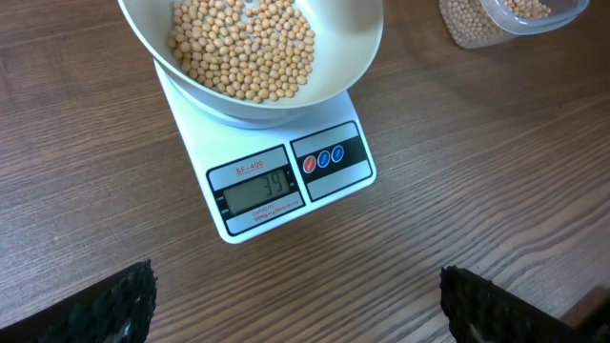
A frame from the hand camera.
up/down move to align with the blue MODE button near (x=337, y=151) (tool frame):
33 millimeters down
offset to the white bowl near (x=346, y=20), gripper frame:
32 millimeters to the right, then 73 millimeters up, then 199 millimeters forward
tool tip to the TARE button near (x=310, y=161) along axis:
173 millimeters
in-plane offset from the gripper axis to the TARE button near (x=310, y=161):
4 millimeters to the right, then 37 millimeters down
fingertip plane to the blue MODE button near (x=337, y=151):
187 millimeters
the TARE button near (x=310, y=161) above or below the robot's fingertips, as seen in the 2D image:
above
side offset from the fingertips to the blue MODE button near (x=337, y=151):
29 millimeters to the right
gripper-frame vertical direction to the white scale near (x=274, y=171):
down
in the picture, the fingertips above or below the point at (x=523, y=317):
above
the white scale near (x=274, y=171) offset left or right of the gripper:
26 millimeters to the left
